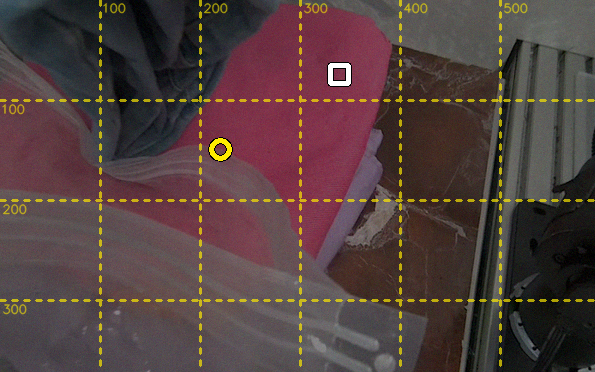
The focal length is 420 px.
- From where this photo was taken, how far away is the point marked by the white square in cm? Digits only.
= 31.4
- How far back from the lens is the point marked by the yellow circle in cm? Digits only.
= 28.7
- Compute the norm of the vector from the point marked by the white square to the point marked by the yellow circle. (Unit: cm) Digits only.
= 10.2
